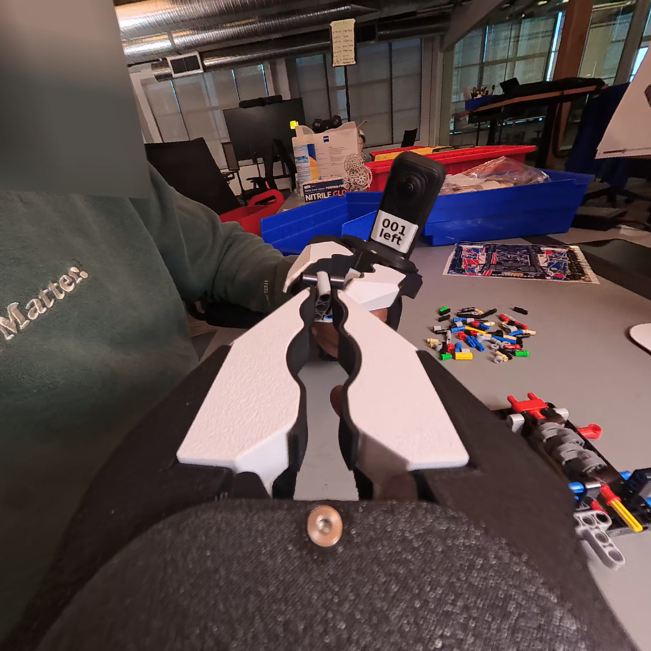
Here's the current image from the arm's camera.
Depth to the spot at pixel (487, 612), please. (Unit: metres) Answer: The depth is 0.042 metres.
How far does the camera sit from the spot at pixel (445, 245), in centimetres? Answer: Close to 61.0 centimetres.
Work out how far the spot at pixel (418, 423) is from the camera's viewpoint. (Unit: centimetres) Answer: 7.2 centimetres.
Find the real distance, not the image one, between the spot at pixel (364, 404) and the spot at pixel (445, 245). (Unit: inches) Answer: Just about 24.2 inches.
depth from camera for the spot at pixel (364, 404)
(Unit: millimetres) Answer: Roughly 76 millimetres from the viewpoint.
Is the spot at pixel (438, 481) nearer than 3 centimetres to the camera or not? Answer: no
